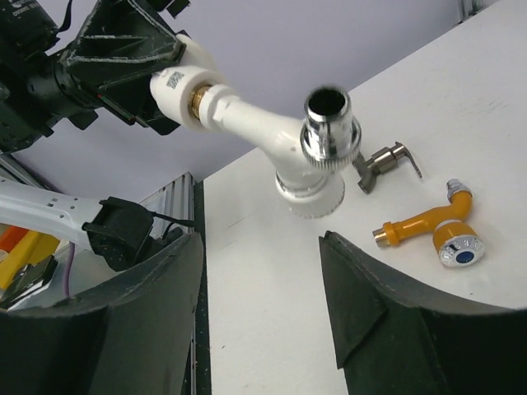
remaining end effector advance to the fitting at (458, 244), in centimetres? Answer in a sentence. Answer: The along-axis distance from the fingertips to the fitting at (458, 244) works out to 7.1 centimetres.
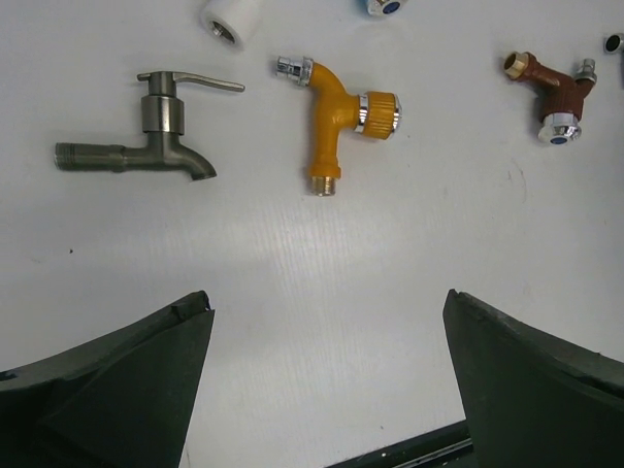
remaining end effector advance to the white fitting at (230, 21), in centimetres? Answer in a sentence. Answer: The along-axis distance from the fingertips to the white fitting at (230, 21) works out to 23.3 centimetres.
